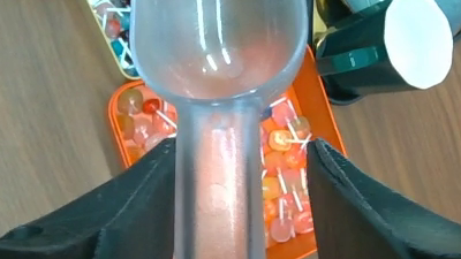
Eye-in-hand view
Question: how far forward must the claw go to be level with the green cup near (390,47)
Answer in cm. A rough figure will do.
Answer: 18

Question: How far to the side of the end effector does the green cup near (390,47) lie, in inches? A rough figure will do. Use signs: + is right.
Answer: +5

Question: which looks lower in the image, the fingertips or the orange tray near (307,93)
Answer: the fingertips

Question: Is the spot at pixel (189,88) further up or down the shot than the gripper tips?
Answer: up

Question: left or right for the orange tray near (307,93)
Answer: right

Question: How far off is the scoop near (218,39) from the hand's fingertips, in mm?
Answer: 36

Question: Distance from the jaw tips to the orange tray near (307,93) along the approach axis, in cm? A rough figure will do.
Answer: 19

